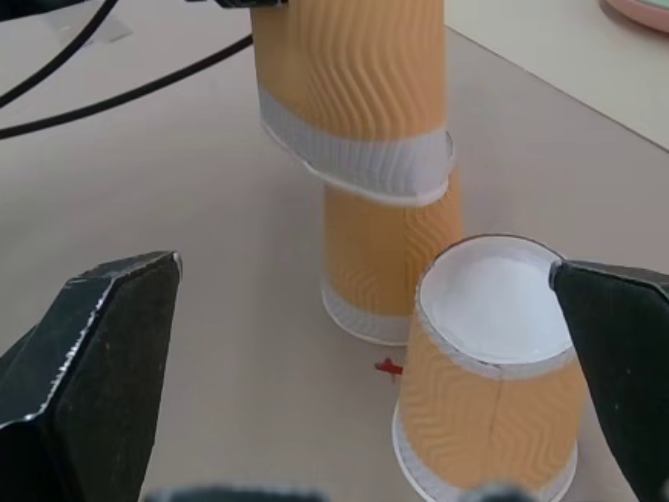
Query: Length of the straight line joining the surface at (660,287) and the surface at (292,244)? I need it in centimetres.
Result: ~26.2 cm.
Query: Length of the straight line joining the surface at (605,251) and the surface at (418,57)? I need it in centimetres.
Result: ~17.8 cm.
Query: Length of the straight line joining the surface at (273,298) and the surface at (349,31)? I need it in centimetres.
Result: ~16.2 cm.
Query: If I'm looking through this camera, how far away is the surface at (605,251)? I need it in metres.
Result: ~0.306 m.
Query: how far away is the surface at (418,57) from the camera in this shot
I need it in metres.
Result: ~0.180 m.
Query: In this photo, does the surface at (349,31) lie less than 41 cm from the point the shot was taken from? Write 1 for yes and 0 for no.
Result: 1
